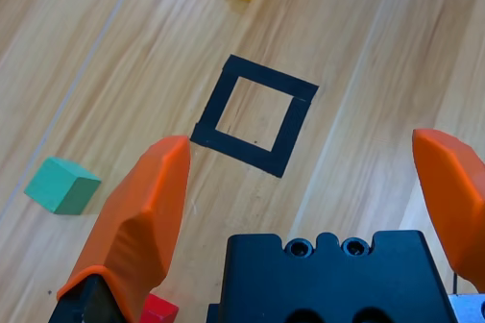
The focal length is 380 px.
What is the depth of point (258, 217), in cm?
36.3
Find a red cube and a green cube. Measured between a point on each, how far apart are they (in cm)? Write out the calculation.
Red cube: pixel (158, 314), depth ≈ 32.0 cm
Green cube: pixel (62, 186), depth ≈ 34.9 cm
Gap in the image plane ≈ 14.4 cm
Depth gap = 34.9 − 32.0 = 2.9 cm
Total distance = √(gap in the image plane² + depth gap²) = √(14.4² + 2.9²) = 14.7 cm
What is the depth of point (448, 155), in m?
0.112
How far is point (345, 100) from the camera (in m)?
0.383
